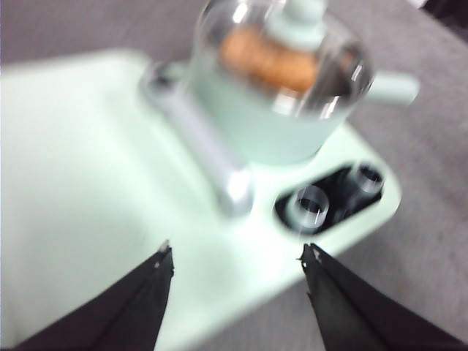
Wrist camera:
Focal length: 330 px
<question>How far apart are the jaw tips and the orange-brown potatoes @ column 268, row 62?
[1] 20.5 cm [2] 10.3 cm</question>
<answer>[1]</answer>
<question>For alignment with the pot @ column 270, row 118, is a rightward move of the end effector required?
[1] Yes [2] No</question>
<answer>[1]</answer>
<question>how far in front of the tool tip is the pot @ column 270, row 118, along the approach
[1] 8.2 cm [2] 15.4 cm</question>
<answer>[2]</answer>
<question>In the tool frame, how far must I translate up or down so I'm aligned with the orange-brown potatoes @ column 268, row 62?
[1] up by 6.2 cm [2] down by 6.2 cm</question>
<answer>[1]</answer>
